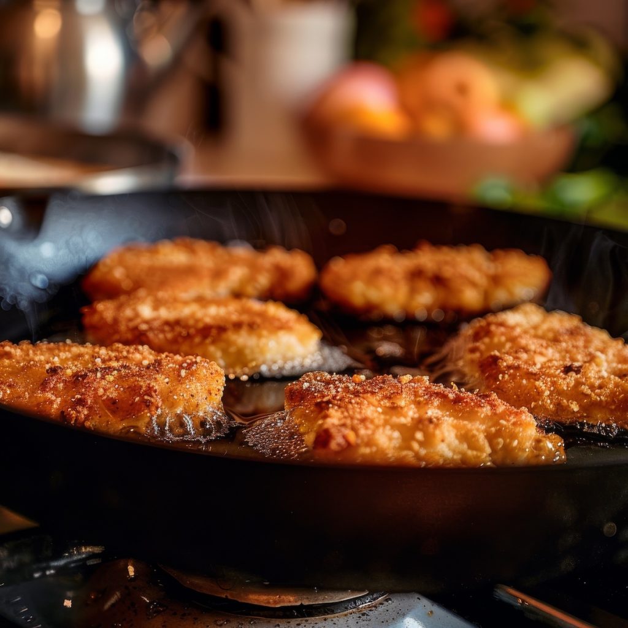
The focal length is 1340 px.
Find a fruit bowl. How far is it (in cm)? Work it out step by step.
Position in the image: (437, 160)
Edge pixels: (318, 160), (567, 160)
Apparent size = 567 - 318 = 249 px
Actual size ≈ 25.0 cm
Distance from the camera = focal length * actual size / apparent size = 1340 * 25.0 / 249 = 134.5 cm
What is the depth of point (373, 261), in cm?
97.3
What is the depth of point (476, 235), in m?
1.052
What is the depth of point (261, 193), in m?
1.053
